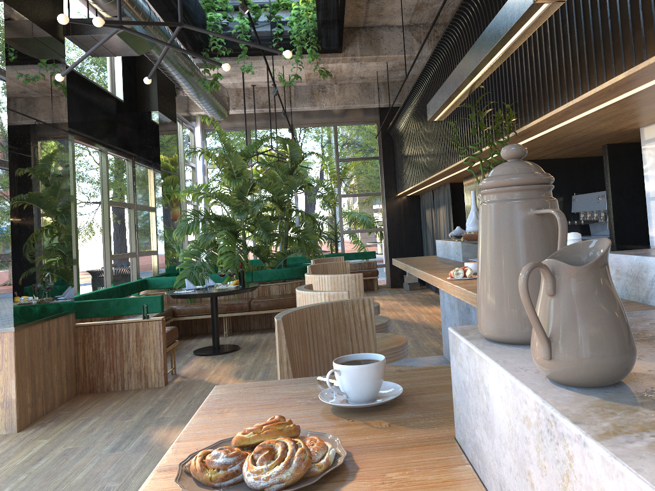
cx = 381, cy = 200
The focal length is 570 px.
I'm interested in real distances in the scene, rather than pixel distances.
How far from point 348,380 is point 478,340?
0.32 m

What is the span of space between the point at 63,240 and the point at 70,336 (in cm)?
87

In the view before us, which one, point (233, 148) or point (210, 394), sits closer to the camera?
point (210, 394)

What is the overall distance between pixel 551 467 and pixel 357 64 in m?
10.6

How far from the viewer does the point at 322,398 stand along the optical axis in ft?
3.10

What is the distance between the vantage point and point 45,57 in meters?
4.99

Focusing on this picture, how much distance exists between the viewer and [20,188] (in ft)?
14.7

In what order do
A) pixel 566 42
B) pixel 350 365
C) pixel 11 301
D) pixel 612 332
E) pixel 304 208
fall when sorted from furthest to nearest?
pixel 304 208 → pixel 11 301 → pixel 566 42 → pixel 350 365 → pixel 612 332

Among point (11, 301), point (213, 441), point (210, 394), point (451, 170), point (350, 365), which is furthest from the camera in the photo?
point (451, 170)

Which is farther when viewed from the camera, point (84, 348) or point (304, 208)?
point (304, 208)

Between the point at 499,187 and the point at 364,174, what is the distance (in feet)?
40.1

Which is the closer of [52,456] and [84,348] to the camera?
[52,456]

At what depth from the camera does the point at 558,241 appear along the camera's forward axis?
588 mm

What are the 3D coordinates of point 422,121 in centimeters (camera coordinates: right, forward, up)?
(64, 899, 125)

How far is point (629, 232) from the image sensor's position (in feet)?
18.3

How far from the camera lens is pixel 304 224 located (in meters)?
12.7

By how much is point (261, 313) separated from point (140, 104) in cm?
357

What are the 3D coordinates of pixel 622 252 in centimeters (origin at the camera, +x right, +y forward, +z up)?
(86, 203, -19)

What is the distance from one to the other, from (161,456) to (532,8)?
3388mm

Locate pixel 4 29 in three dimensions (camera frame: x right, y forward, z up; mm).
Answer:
(-2906, 4375, 1313)

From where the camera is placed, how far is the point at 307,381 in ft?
3.68

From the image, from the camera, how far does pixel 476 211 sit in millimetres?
4415

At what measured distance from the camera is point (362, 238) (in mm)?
12776
